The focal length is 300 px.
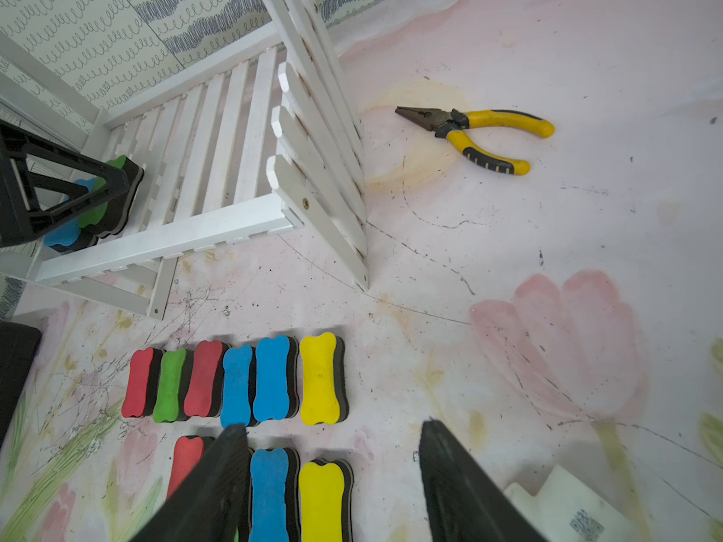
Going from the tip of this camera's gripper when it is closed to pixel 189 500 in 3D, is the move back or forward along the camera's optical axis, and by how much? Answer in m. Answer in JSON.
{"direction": "back", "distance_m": 0.031}

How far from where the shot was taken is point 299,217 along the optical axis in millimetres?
182

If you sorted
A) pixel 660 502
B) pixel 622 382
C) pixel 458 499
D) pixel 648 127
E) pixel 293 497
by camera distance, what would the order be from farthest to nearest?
pixel 648 127 → pixel 293 497 → pixel 622 382 → pixel 660 502 → pixel 458 499

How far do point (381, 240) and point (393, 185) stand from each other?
62mm

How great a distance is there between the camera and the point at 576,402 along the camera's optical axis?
0.224 meters

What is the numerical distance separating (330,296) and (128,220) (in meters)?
0.199

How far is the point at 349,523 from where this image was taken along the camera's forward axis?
0.230m

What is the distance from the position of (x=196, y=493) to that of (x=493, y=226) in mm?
281

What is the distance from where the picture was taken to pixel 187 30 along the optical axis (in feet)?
1.652

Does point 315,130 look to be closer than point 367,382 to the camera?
Yes

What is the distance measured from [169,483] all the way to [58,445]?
234 millimetres

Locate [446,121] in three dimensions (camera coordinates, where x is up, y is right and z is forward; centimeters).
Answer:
(14.8, 8.7, 32.9)

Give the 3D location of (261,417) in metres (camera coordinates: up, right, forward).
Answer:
(-0.123, -0.092, 0.269)

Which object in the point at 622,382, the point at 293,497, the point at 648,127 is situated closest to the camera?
the point at 622,382

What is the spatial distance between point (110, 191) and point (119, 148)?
15.0 cm

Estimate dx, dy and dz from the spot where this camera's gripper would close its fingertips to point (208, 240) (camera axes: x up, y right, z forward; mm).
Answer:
(68, -96, 102)

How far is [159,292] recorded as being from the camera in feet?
1.251

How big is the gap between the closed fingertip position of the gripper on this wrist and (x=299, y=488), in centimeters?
19.5

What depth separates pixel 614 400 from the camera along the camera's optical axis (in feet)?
0.719

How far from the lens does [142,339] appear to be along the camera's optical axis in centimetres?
38.0

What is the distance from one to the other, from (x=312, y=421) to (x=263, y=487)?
0.064m

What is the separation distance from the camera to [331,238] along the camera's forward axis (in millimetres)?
221

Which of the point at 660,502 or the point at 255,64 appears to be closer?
the point at 660,502

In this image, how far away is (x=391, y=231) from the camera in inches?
12.48

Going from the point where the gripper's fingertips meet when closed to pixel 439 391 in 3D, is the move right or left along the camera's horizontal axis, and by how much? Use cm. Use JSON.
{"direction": "right", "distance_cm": 7.0}

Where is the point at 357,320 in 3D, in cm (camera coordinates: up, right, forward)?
(-4.4, -0.5, 29.4)

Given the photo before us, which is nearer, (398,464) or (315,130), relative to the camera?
(315,130)
